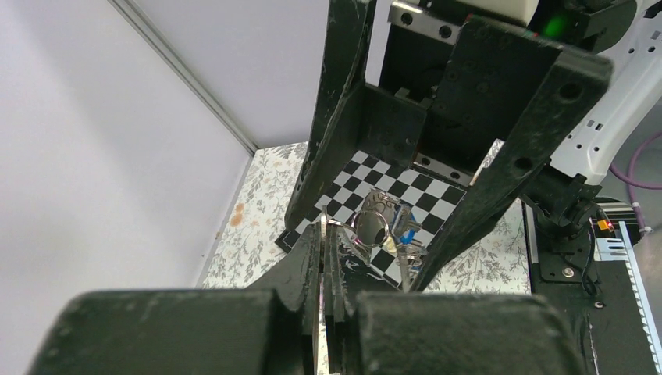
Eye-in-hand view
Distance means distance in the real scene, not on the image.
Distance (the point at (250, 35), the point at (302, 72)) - 13.9 cm
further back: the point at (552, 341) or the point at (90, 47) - the point at (90, 47)
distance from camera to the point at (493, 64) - 14.8 cm
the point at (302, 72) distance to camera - 79.3 cm
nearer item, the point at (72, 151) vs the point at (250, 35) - the point at (72, 151)
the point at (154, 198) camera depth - 76.5 cm
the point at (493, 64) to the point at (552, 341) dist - 14.6 cm
